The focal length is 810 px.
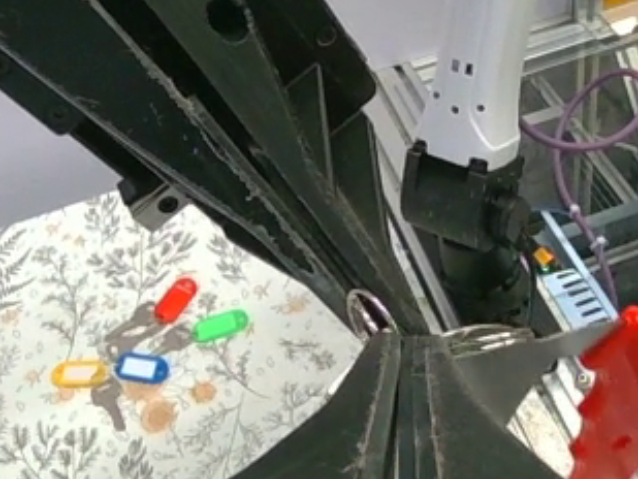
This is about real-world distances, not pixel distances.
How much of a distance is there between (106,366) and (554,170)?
1.433ft

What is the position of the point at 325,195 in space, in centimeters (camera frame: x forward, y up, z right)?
(17.2, 0.9, 0.2)

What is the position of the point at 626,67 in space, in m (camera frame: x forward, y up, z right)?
(0.831, 0.185, 0.330)

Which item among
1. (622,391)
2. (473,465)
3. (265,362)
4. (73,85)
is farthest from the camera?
(265,362)

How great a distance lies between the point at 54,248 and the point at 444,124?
440mm

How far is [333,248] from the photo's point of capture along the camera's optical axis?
0.572ft

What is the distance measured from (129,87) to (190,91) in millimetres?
13

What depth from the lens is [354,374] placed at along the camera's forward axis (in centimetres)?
11.8

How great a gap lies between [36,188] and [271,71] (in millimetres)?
778

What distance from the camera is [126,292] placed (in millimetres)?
755

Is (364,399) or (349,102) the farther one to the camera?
(349,102)

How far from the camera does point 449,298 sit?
667 mm

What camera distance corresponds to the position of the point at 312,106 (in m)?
0.200

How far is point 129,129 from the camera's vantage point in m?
0.175

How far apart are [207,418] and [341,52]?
478 mm

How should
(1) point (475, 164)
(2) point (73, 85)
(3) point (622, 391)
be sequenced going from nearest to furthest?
(2) point (73, 85) → (3) point (622, 391) → (1) point (475, 164)

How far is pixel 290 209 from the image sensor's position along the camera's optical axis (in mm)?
175

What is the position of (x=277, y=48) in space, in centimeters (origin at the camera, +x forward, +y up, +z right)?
(20.5, 4.8, -1.0)

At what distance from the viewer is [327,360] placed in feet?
2.156

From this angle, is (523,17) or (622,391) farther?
(523,17)

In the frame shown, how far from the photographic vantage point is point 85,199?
3.010 ft

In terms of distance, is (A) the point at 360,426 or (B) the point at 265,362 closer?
(A) the point at 360,426

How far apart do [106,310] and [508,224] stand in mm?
379
